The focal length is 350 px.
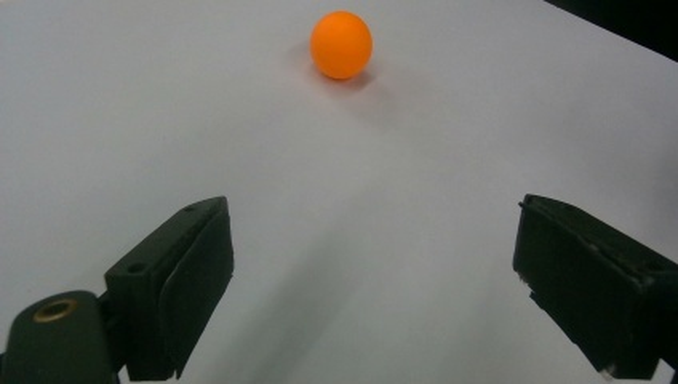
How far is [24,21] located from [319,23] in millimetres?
185

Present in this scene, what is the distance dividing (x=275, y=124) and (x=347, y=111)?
4.6 centimetres

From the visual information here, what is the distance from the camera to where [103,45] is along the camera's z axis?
0.216 meters

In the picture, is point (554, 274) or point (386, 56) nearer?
point (554, 274)

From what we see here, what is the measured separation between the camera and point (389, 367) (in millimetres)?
139

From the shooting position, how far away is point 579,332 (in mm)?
66

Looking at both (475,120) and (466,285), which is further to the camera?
(475,120)

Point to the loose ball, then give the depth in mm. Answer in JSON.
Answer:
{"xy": [341, 45], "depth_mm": 206}

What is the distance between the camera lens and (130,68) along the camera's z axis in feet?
0.687

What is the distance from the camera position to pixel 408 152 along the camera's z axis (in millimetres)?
205

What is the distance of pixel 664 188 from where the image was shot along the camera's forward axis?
22.2 cm

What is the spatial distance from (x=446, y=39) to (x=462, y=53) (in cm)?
2.0

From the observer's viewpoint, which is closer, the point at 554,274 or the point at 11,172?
the point at 554,274

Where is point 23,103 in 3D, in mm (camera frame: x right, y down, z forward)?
(-168, -47, 183)

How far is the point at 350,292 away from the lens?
0.154 meters

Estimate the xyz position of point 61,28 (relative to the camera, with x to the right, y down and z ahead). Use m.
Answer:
(-0.177, -0.105, 0.219)

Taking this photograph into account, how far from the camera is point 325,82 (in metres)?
0.228

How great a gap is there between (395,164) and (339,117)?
0.046m
